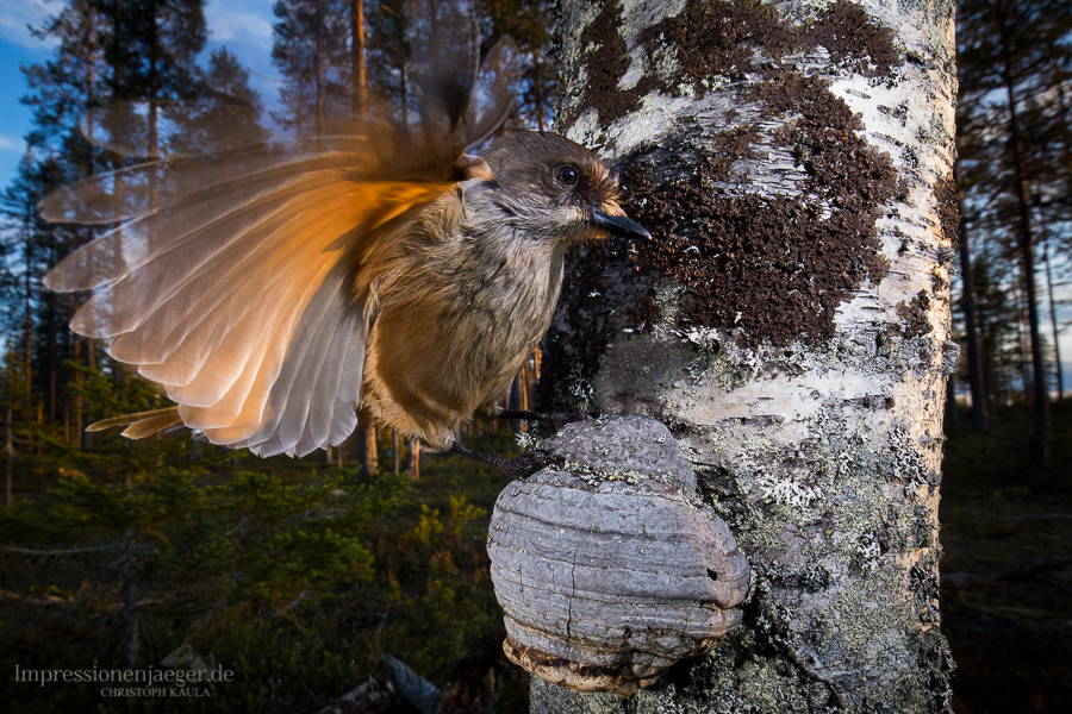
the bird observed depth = 32.4 centimeters
